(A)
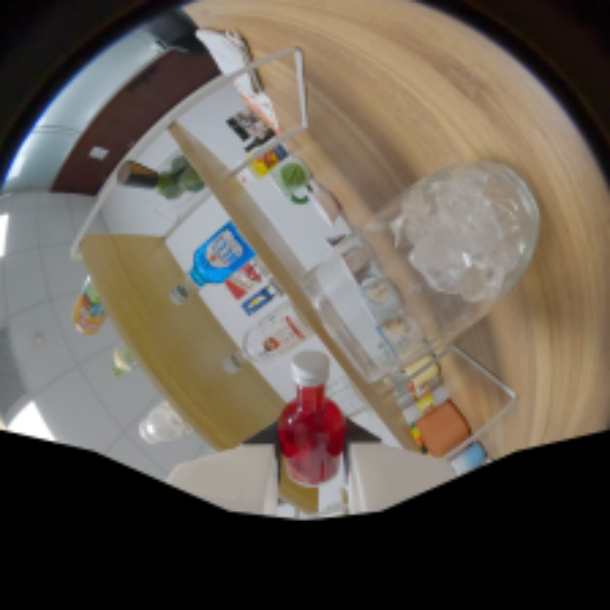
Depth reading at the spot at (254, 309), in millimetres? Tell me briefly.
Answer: The depth is 2094mm.
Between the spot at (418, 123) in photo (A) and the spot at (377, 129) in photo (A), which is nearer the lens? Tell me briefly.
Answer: The closer one is the spot at (418, 123) in photo (A).
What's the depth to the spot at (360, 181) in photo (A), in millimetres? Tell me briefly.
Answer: 317mm.
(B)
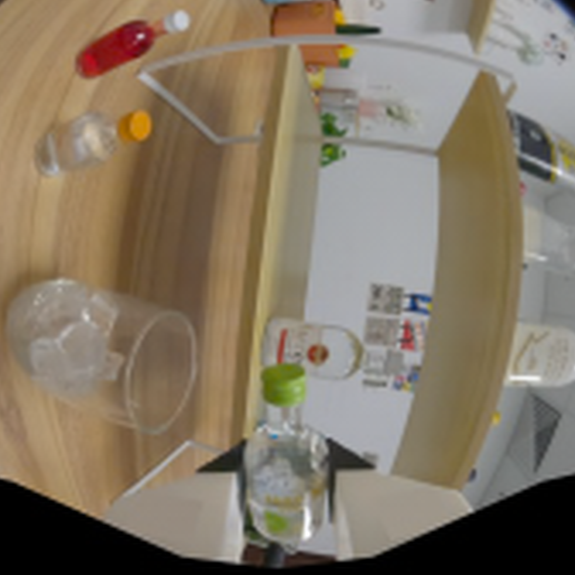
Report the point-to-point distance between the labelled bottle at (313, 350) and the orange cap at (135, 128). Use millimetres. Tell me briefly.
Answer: ~174mm
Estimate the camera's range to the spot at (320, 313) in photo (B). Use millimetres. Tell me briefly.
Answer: 2023mm or so.
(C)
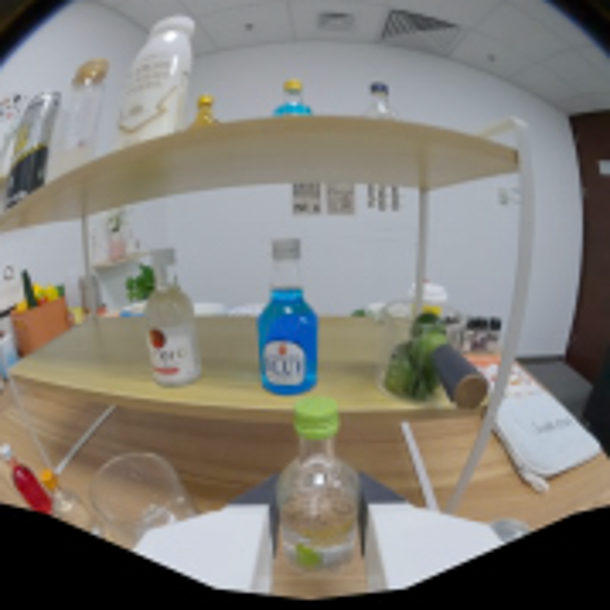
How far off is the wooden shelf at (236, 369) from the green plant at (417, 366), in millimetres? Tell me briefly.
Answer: Close to 136mm.
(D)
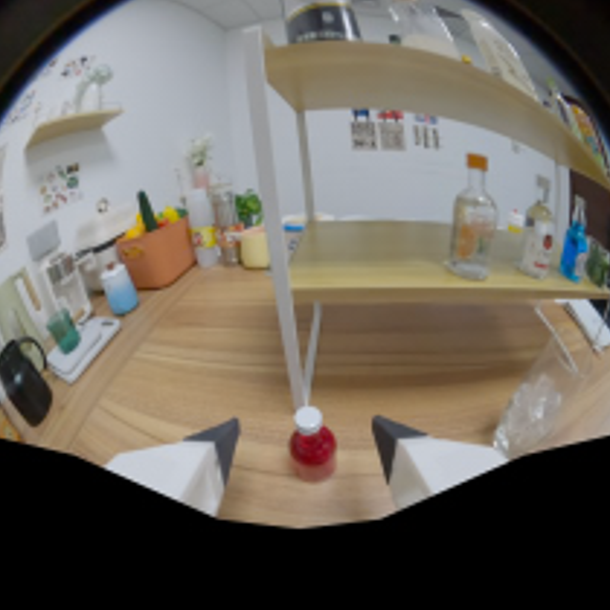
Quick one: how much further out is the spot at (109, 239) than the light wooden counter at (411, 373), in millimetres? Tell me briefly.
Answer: 215mm, approximately.
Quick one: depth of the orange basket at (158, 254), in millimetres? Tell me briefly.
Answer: Depth: 523mm.
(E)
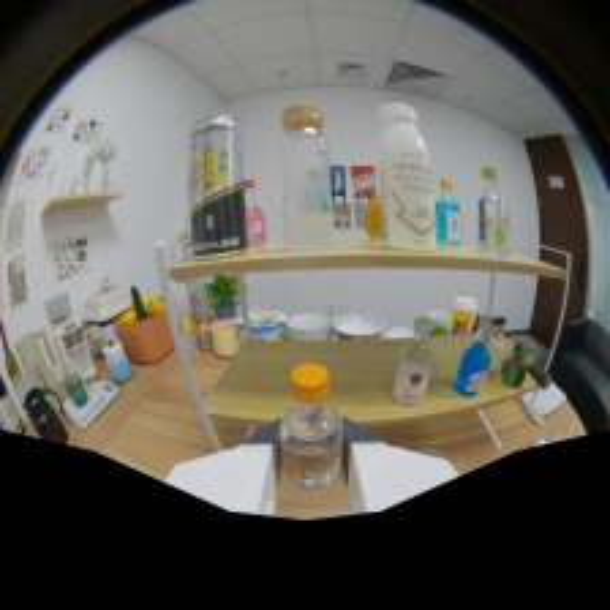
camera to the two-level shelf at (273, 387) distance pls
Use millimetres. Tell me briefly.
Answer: It's 290mm away.
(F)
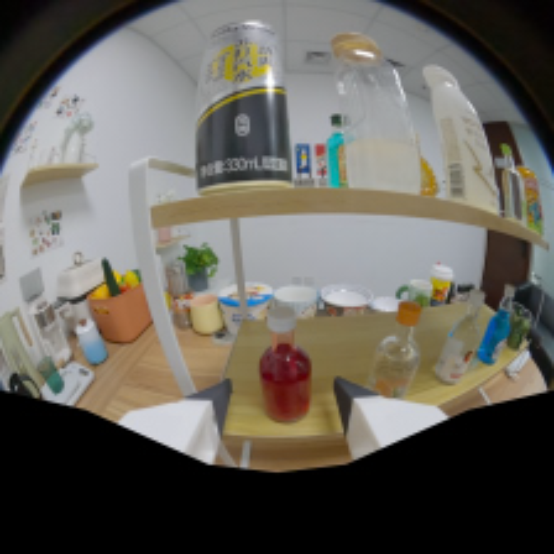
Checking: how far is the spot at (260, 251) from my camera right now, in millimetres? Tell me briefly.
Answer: Its depth is about 1962mm.
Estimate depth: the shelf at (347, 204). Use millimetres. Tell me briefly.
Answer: Its depth is about 81mm.
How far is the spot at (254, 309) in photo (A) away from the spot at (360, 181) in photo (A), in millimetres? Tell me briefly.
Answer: Just about 1867mm.
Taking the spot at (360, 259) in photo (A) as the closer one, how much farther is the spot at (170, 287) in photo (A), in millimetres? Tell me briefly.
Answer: Looks like 223mm.
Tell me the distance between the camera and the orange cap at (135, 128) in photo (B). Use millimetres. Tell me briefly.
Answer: About 130mm from the camera.
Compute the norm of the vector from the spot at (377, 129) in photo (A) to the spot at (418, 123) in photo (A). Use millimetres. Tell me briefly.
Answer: 65mm or so.
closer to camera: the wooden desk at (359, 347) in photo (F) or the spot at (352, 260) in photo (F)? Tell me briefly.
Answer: The wooden desk at (359, 347) in photo (F).
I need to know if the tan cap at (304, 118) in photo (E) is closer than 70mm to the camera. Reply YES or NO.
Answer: NO
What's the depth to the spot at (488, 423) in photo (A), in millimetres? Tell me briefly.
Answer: Roughly 198mm from the viewpoint.
